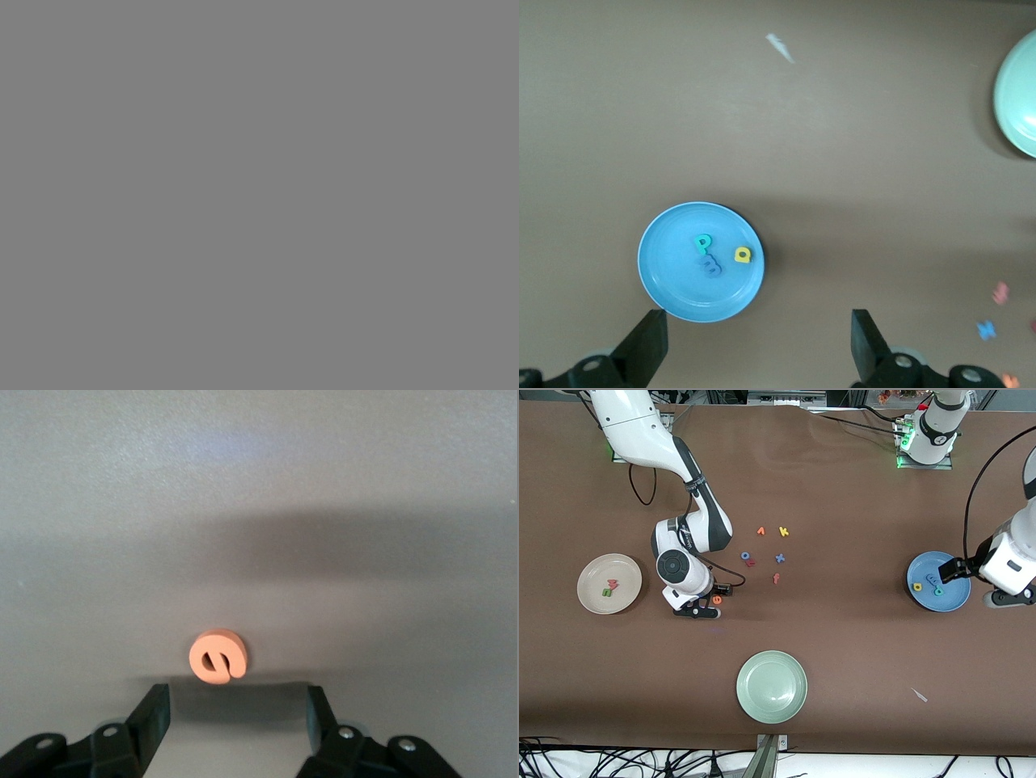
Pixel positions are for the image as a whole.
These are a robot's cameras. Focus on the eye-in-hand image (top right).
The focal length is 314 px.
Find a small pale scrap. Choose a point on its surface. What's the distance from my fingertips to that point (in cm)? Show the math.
Where the fingertips would meet: at (760, 315), depth ~ 16.4 cm
Small pale scrap: at (781, 45), depth ~ 46.9 cm
Forward = object depth - fingertip depth = 46.9 - 16.4 = 30.5 cm
Right of the fingertips ~ 1.2 cm
Down from the fingertips ~ -29.1 cm
Total distance = sqrt(forward**2 + right**2 + down**2) = sqrt(30.5**2 + 1.2**2 + (-29.1)**2) = 42.2 cm
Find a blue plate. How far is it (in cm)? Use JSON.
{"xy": [663, 275], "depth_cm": 50.8}
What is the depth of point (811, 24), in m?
0.465
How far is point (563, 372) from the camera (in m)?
0.538
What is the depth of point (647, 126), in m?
0.483
